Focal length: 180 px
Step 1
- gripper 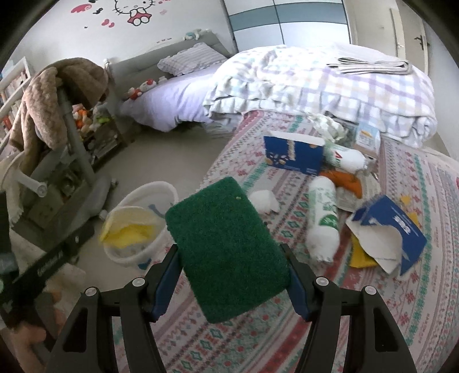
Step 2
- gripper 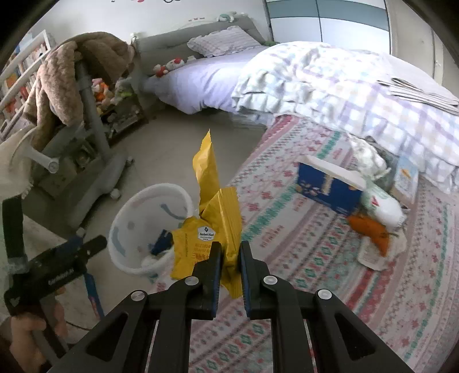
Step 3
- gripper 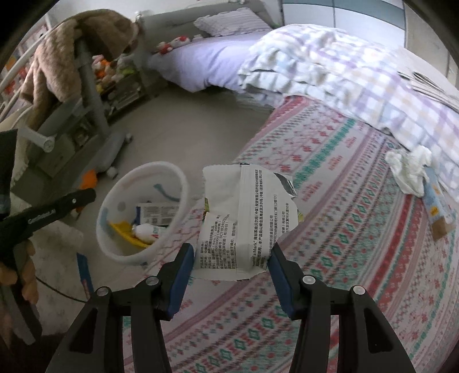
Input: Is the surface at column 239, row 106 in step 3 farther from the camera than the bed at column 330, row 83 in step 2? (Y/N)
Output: Y.
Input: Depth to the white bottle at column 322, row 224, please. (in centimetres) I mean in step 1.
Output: 16.4
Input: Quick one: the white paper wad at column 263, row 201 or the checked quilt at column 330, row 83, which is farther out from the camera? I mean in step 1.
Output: checked quilt
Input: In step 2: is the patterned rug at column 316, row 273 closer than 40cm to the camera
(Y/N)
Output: Y.
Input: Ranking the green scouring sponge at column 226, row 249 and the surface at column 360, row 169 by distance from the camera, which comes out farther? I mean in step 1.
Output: surface at column 360, row 169
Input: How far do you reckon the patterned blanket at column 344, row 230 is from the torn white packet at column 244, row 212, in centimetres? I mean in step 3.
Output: 14.0
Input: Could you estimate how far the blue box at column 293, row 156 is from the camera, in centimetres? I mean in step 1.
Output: 25.0
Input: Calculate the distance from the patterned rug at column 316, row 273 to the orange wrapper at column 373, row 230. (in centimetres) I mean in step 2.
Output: 9.3
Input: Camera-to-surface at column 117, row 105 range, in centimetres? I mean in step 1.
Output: 122.9
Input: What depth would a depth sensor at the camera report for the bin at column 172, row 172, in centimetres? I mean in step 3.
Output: 28.2
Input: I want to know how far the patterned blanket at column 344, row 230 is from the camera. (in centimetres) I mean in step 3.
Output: 17.3
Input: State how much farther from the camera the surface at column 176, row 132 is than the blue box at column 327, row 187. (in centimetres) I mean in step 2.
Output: 89.7
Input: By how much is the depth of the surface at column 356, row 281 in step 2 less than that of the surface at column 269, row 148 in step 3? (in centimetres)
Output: 9.8
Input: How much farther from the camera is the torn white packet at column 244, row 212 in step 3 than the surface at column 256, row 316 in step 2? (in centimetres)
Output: 4.9
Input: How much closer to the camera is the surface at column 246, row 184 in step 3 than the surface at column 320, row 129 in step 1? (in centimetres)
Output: 13.2
